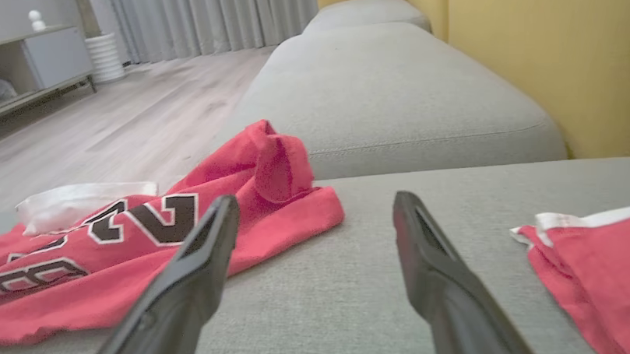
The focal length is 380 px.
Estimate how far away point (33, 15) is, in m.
2.533
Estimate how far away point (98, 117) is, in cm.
222.4
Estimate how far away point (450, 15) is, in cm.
139.7
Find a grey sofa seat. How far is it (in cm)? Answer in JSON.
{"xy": [394, 106], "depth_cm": 60.9}
